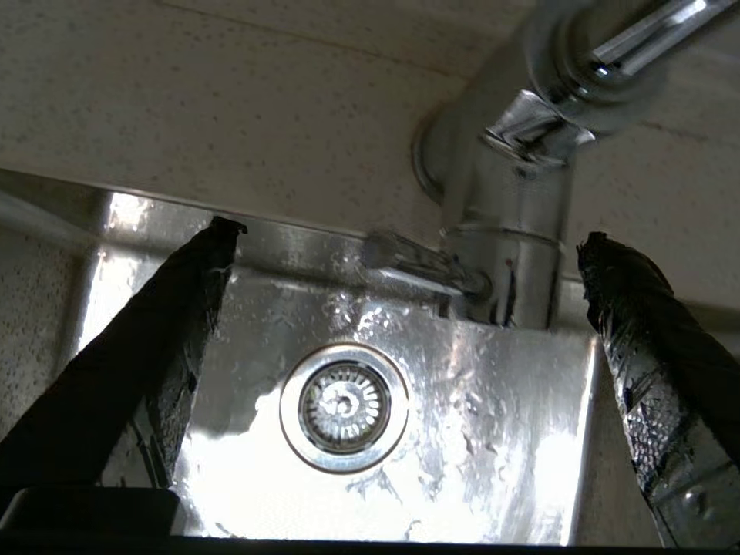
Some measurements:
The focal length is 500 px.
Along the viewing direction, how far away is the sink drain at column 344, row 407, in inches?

Looks like 17.6 inches.

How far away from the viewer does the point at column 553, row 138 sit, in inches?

The camera is 6.4 inches from the point at column 553, row 138.

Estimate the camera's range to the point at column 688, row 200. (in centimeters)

27.5 centimeters, roughly.

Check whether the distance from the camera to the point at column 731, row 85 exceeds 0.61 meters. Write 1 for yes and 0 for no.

0

